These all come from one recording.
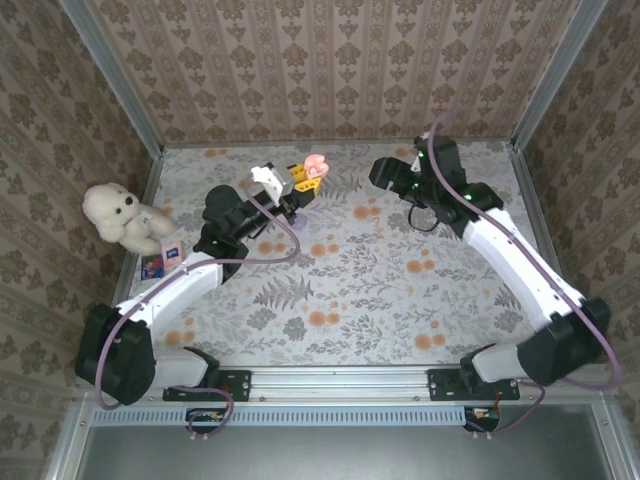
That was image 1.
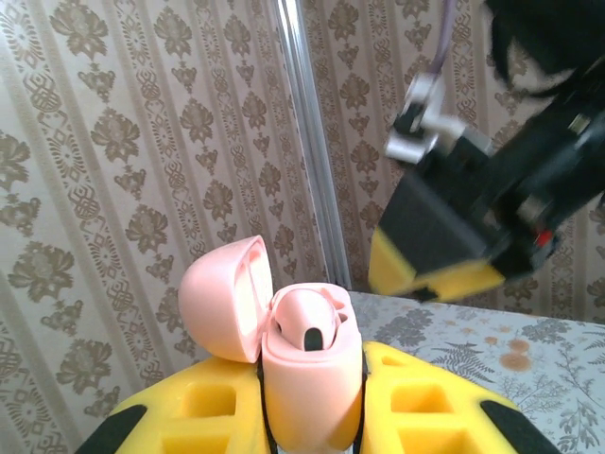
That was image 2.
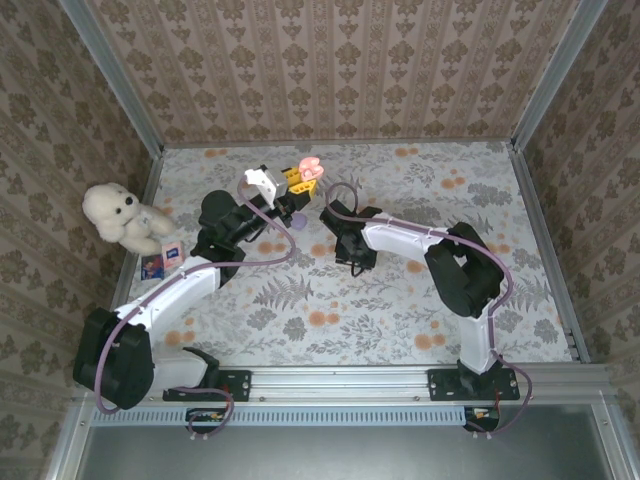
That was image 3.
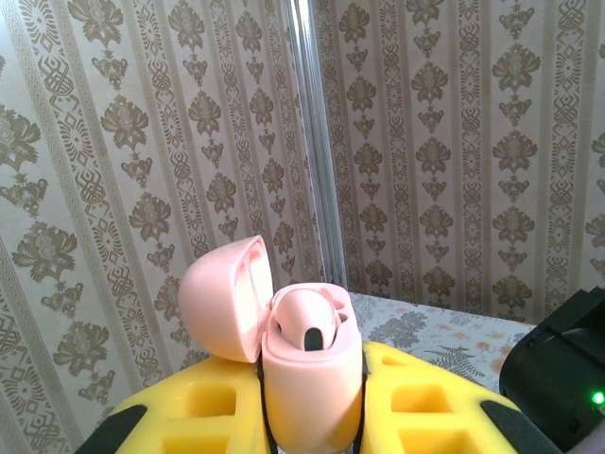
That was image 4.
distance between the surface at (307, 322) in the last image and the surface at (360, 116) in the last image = 76 centimetres
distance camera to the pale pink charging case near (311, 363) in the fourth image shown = 6 centimetres
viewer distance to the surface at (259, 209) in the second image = 73 centimetres
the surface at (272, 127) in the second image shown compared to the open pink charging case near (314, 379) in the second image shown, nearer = the open pink charging case near (314, 379) in the second image shown
